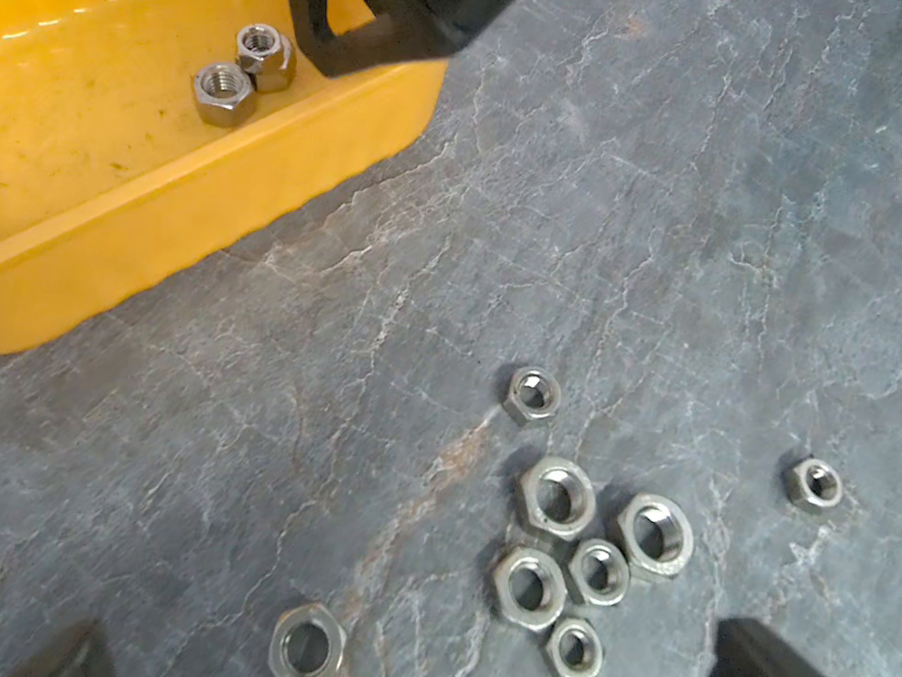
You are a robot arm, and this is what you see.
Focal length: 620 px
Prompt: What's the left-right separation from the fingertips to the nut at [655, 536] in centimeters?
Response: right by 8.7 cm

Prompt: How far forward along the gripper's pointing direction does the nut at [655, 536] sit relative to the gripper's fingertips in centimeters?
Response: 9.3 cm

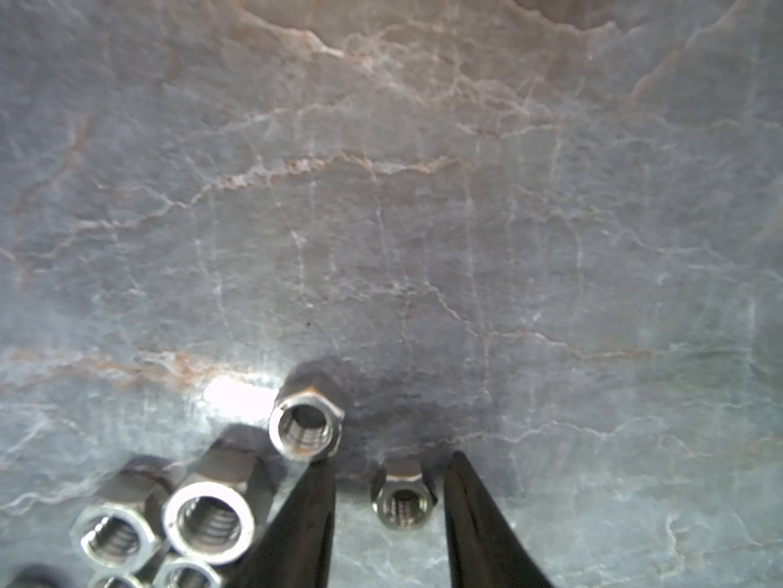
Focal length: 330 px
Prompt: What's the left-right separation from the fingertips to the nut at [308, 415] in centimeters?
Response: left by 2.2 cm

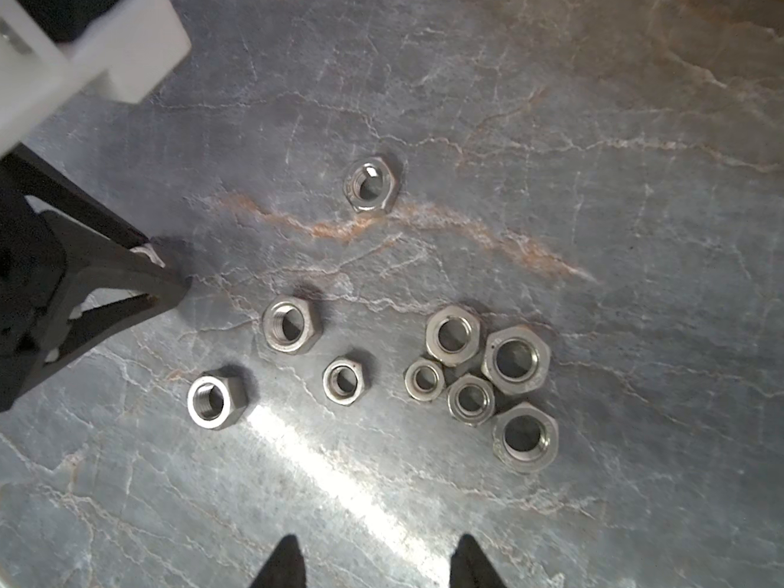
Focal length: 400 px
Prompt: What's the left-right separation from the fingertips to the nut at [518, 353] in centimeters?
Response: right by 5.7 cm

